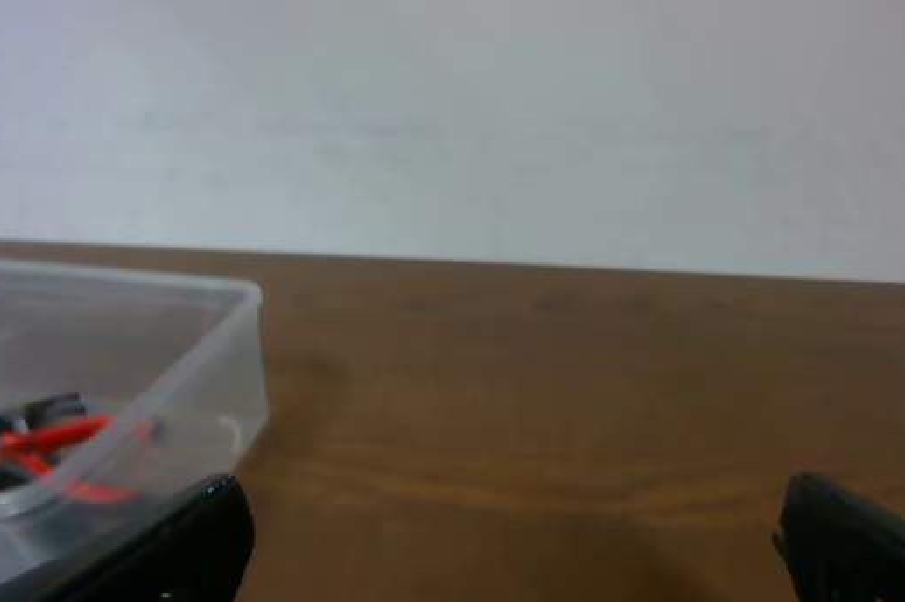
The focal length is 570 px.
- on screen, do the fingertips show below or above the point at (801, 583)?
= above
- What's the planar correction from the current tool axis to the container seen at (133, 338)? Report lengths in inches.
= left: 9.8 and down: 4.0
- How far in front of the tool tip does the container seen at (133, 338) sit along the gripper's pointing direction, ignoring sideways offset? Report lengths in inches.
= 10.3
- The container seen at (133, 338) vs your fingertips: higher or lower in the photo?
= higher
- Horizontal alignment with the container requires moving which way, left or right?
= left
